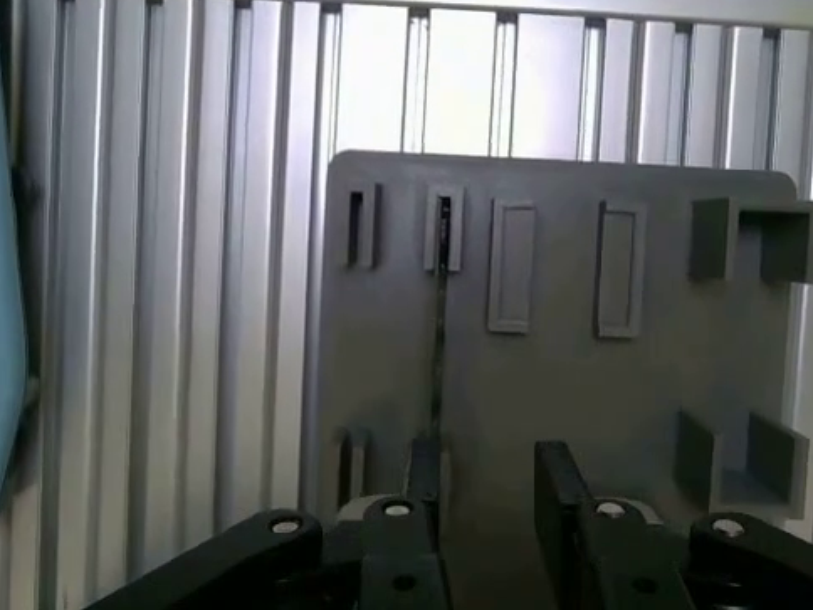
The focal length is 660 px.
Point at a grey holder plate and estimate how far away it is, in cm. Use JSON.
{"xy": [620, 293], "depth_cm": 28.5}
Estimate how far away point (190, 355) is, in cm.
30.0
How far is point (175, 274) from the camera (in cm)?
29.9
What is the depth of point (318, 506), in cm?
29.7
